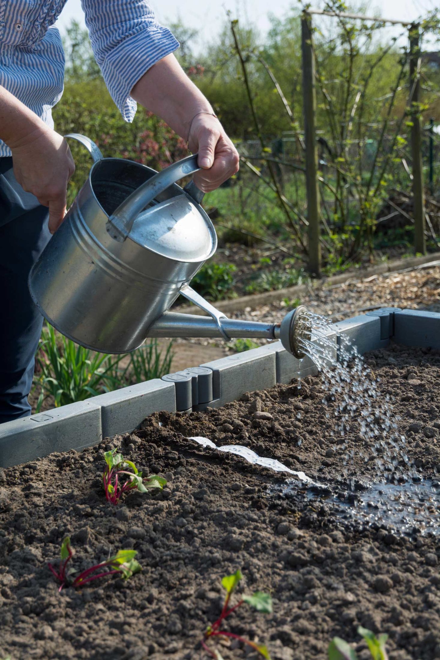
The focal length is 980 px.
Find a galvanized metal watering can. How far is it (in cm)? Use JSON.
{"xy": [136, 262], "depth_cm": 134.2}
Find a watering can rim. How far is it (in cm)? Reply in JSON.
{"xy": [171, 186], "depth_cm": 147.3}
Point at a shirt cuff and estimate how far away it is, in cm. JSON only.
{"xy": [134, 64], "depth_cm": 153.3}
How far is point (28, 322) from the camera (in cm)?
166.6
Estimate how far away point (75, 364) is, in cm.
209.1
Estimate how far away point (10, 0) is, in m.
1.45
